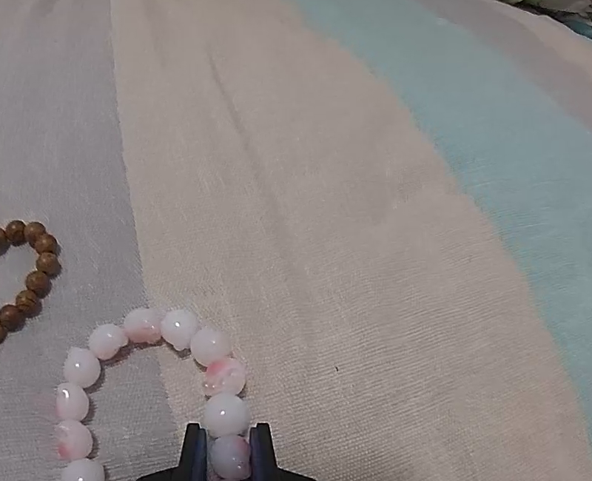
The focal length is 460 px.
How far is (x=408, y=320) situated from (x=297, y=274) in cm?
4.2

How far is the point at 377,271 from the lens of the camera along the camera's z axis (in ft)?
0.546

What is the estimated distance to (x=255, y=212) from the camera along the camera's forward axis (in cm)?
17.6

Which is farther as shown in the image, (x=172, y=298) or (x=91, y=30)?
(x=91, y=30)

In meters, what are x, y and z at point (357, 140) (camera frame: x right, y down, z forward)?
(0.030, -0.049, 0.218)

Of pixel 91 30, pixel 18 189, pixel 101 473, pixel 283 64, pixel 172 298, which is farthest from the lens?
pixel 91 30

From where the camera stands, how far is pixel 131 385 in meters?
0.125

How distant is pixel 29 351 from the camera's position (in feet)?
0.409

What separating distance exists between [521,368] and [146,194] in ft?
0.521

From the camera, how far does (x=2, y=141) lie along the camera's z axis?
18.9 centimetres

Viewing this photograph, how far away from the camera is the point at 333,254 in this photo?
16.8 cm

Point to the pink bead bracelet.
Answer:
(145,393)

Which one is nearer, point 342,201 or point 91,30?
point 342,201

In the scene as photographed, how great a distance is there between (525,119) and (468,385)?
0.675 feet

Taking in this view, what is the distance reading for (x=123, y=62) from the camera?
0.249 m

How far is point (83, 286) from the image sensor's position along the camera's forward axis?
143mm

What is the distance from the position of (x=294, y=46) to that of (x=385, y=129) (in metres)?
0.102

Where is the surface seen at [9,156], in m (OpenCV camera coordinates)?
(-0.131, -0.046, 0.182)
